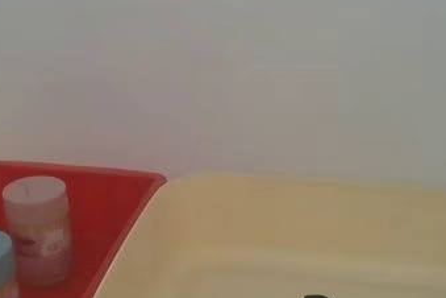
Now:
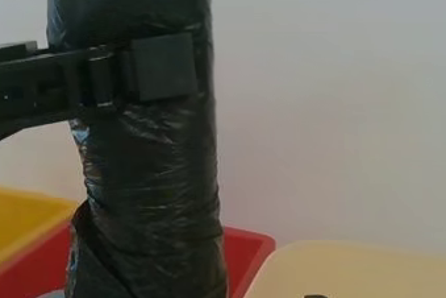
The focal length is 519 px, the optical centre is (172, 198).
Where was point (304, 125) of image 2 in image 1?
[189, 72]
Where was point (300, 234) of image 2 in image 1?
[193, 172]
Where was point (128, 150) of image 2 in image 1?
moved
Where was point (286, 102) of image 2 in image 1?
[171, 50]
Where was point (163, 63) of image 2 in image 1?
moved
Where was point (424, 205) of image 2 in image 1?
[295, 137]
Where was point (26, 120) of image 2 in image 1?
moved
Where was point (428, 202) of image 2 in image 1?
[298, 134]
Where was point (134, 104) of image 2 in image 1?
moved
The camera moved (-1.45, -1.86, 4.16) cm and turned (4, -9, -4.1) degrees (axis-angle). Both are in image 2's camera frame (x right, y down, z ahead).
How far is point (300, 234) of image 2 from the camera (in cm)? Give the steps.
Same point in image 1: (193, 172)
Lens distortion: small
Without the rotation = (193, 172) rotated by (-4, 9, 4.1) degrees = (276, 213)
Parallax in x = 276 − 300 = -24 px
Pixels from centre = 276 − 172 = 104 px
Depth = (focal length × move right − pixels from centre × move ahead) / parallax = (519 × (-1.45) − 104 × 4.16) / (-24) = (-752.55 − 432.64) / (-24) = -1185.19 / (-24) = 49.4 cm
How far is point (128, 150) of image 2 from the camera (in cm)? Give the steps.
Same point in image 1: it moved, so can't triangulate
Estimated depth ≈ 15.7 cm
